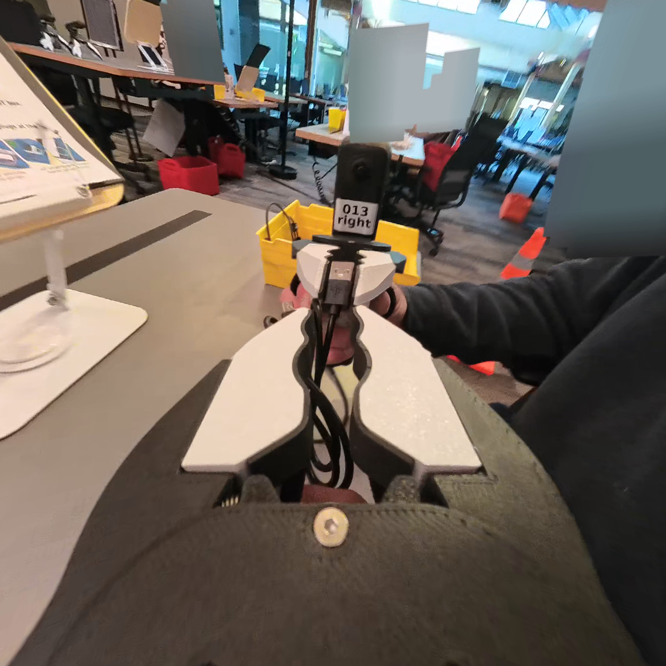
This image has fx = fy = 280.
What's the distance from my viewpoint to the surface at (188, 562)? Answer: About 45 mm from the camera.
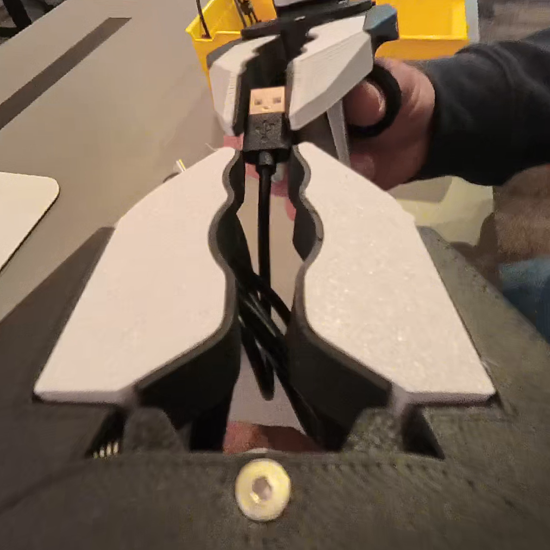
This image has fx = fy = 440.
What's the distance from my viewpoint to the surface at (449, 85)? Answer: About 261 mm from the camera.
